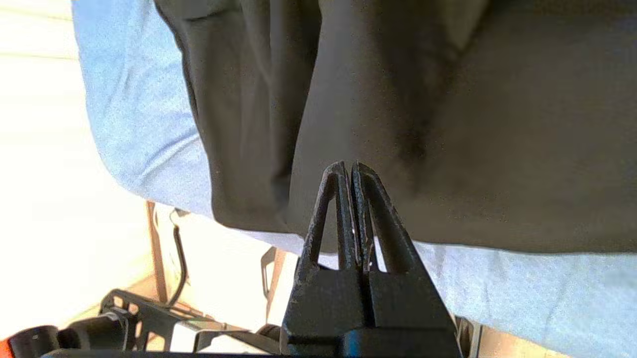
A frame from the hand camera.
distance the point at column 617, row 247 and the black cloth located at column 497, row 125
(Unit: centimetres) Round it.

approx 11 centimetres

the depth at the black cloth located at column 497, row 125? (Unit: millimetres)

It's about 216 millimetres away.

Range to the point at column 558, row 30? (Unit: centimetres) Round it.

About 19 centimetres from the camera.

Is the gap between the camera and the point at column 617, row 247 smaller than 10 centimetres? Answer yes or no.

no

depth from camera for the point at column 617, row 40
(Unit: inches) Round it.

Close to 7 inches.

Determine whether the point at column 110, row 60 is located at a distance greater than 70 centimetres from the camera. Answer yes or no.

no

